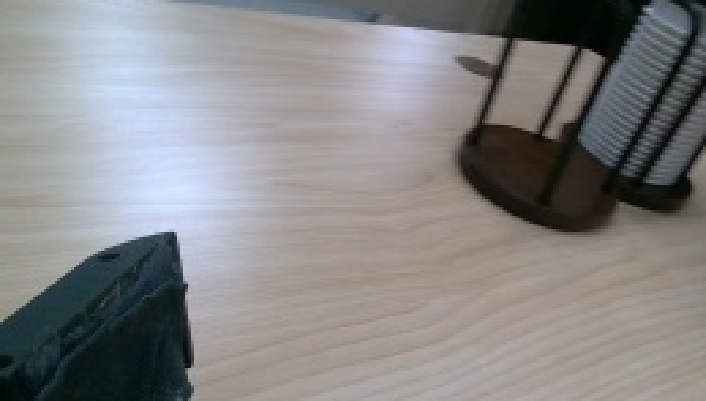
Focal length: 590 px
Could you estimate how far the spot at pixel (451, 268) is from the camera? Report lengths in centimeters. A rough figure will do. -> 28 centimeters.
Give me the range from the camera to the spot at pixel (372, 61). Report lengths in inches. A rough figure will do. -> 19 inches.
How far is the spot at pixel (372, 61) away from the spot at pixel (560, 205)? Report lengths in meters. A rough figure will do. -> 0.22 meters.
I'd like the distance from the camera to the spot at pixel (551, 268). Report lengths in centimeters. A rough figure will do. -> 30 centimeters.
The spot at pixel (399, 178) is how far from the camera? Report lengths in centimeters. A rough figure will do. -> 34 centimeters.
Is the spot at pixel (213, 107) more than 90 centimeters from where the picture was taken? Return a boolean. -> False
